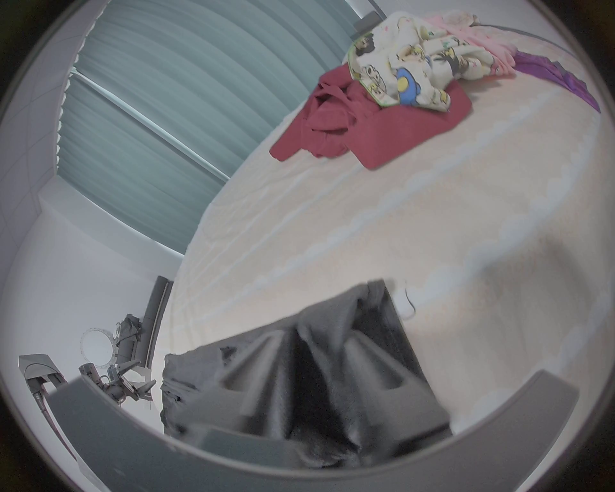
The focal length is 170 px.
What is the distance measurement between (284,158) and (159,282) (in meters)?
2.437

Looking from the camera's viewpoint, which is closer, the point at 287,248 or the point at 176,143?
the point at 287,248

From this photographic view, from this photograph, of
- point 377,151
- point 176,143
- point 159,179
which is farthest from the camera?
point 159,179

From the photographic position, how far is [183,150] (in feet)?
3.858

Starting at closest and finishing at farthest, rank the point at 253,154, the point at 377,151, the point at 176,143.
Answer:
the point at 377,151 < the point at 253,154 < the point at 176,143

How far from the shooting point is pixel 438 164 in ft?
0.359

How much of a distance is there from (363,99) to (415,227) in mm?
192

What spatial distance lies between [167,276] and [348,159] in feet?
8.925

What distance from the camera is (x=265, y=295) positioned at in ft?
0.608

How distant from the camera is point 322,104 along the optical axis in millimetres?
215

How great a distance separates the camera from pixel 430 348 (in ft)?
0.226

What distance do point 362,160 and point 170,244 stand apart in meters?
2.769

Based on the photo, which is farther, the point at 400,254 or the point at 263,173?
the point at 263,173

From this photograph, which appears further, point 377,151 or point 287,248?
point 287,248

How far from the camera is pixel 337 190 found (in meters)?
0.184

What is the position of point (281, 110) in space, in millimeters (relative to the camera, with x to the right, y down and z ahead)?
(-208, -1096, 1101)

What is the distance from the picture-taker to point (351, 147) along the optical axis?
6.15 inches

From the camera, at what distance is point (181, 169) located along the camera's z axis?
1321 millimetres

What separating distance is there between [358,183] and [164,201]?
7.270 feet

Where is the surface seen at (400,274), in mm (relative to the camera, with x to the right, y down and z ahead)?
(62, 19, 101)

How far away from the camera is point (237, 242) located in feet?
1.078

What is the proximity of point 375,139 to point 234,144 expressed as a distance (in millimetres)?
1541

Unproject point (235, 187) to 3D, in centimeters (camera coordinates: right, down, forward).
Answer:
(-33.6, -27.1, 71.6)
